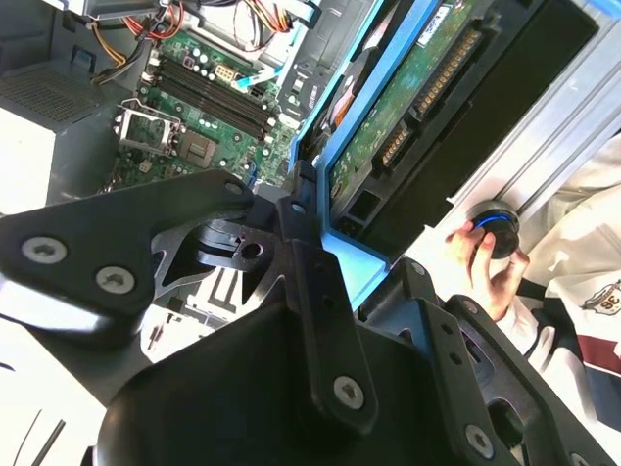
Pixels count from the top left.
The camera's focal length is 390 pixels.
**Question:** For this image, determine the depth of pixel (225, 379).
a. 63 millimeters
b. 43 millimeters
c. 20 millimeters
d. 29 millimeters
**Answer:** a.

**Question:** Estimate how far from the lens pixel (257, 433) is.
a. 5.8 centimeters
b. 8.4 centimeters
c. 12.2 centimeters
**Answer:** a.

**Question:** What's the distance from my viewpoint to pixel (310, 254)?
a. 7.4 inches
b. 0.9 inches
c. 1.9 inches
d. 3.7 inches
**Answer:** d.

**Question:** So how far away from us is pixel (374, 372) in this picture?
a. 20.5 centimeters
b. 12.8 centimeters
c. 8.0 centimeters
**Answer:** c.

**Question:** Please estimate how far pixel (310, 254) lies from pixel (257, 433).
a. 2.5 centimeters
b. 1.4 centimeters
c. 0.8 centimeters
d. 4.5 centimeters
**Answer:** d.

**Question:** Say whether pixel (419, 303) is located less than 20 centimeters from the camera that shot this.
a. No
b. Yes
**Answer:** b.

